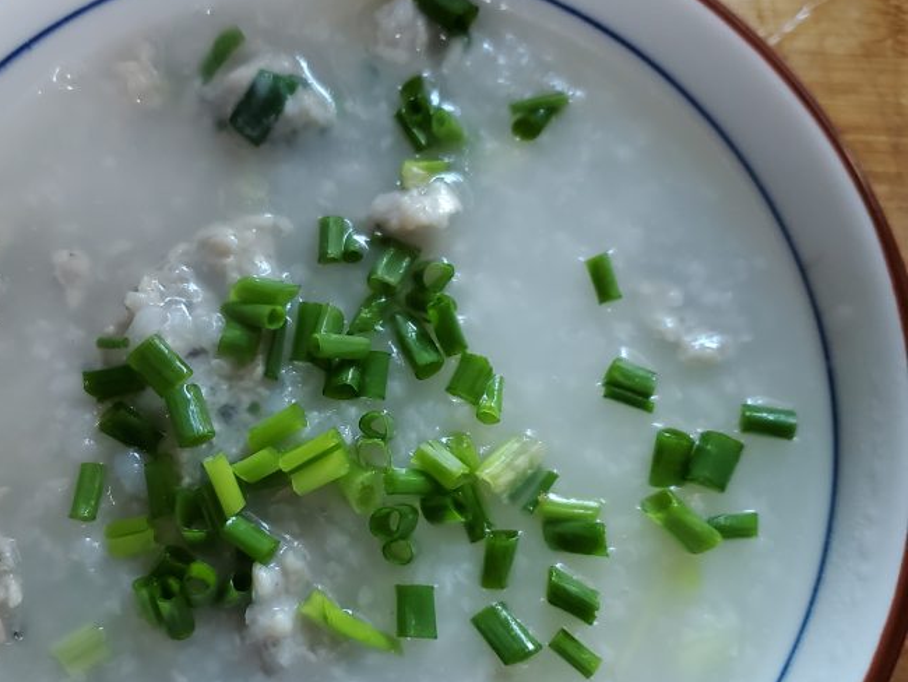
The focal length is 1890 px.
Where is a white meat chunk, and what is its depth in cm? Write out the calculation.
Location: (298, 104)
Edge pixels: (213, 78), (335, 108)
Apparent size = sqrt((335 - 213)^2 + (108 - 78)^2) = 126 px
Actual size: about 2.0 cm
Depth = focal length * actual size / apparent size = 1890 * 2.0 / 126 = 30.0 cm
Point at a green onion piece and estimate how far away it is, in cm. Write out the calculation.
Location: (345, 622)
Edge pixels: (303, 600), (398, 650)
Apparent size = sqrt((398 - 303)^2 + (650 - 600)^2) = 107 px
Actual size: about 1.6 cm
Depth = focal length * actual size / apparent size = 1890 * 1.6 / 107 = 28.3 cm
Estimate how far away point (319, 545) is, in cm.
28.1
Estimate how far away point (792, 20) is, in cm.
31.2
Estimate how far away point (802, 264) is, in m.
0.282
